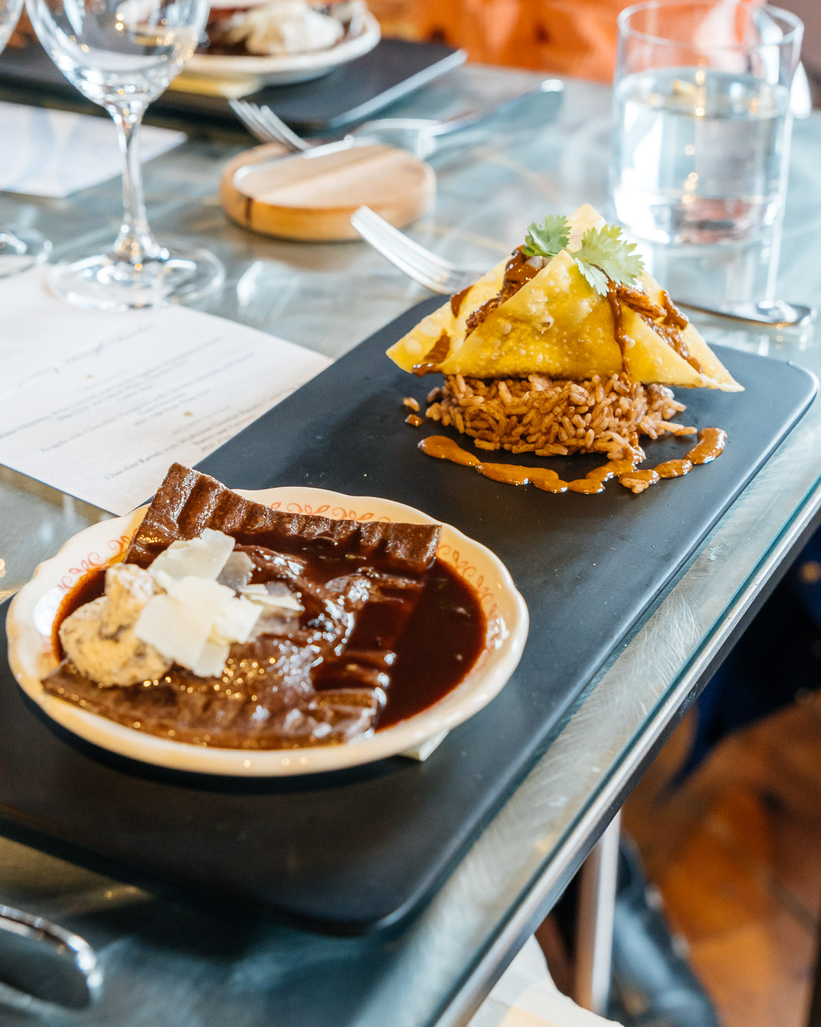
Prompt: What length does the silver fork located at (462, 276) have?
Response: 21.6 cm.

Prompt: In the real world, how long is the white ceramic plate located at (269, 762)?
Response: 15.1 cm.

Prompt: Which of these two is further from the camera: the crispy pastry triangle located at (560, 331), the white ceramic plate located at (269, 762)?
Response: The crispy pastry triangle.

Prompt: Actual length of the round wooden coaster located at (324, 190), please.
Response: 11.2 cm.

